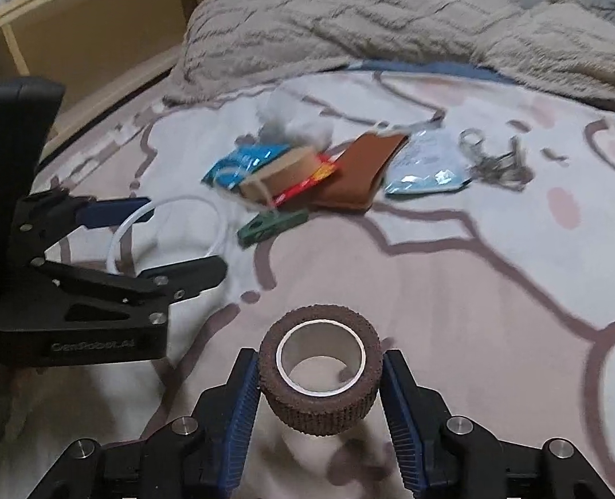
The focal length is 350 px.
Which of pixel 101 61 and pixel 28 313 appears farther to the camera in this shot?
pixel 101 61

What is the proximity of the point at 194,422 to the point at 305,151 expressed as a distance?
235 mm

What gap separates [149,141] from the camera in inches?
15.21

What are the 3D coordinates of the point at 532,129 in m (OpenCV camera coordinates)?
(0.225, -0.126, 0.290)

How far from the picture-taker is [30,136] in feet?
0.283

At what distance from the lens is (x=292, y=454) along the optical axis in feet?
0.457

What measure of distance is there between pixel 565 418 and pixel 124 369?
0.794ft

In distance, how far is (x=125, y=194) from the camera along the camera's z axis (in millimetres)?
319

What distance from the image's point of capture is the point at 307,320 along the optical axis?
12.2cm

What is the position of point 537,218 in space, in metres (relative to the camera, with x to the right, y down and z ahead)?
(0.163, -0.024, 0.212)

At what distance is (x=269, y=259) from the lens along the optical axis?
0.234 m

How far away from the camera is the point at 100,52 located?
2.278 feet

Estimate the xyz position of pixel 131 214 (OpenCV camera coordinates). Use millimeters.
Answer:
(-120, -25, 219)

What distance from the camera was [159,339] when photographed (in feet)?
0.409

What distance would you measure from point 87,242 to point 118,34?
79.6 centimetres

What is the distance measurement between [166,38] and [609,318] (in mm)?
1157

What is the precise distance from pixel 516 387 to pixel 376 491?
82 millimetres

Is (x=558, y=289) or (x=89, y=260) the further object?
(x=89, y=260)

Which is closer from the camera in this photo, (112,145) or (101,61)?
(112,145)

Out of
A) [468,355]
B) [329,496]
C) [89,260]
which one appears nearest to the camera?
[329,496]

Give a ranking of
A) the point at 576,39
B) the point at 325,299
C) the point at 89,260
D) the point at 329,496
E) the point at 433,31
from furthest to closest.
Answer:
the point at 433,31 → the point at 576,39 → the point at 89,260 → the point at 325,299 → the point at 329,496

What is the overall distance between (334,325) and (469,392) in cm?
8.2

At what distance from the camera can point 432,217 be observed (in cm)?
23.6
